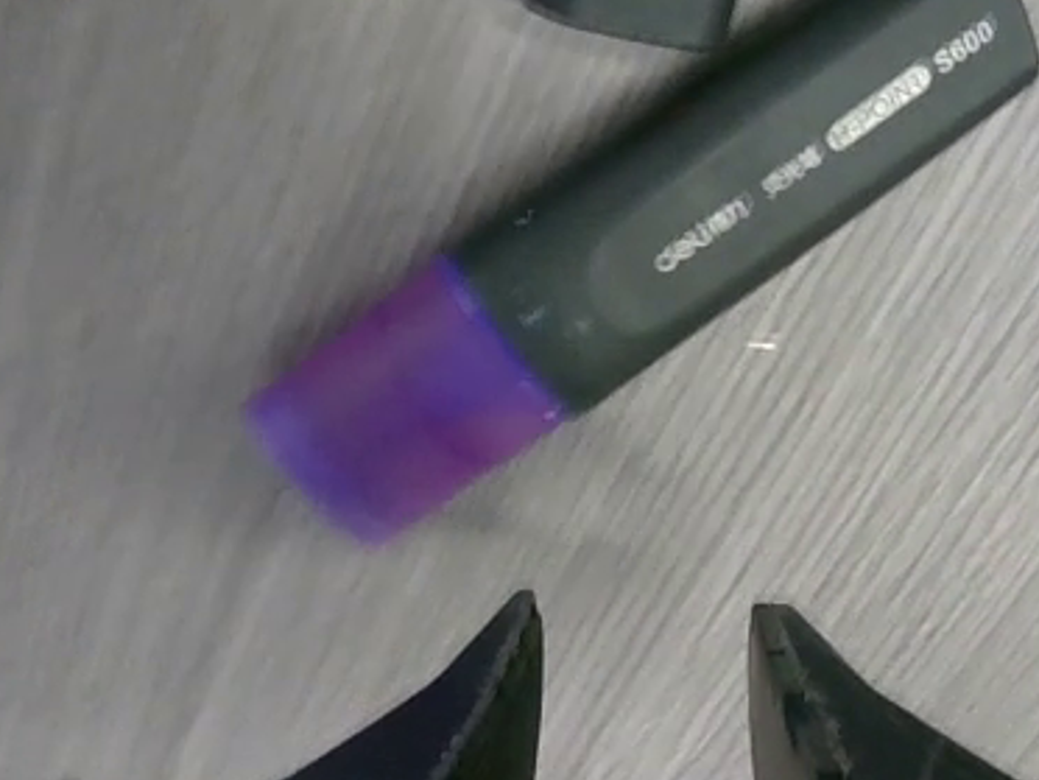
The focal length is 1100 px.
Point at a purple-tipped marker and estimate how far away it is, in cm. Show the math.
Location: (518, 331)
Edges: (602, 152), (713, 317)
Size in pixels = √((713 - 602)² + (317 - 152)²) = 199 px
Physical size ≈ 2.3 cm
Distance = focal length · physical size / size in pixels = 1100 · 2.3 / 199 = 12.7 cm
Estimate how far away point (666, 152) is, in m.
0.127
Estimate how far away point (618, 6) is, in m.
0.118
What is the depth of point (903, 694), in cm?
20.2
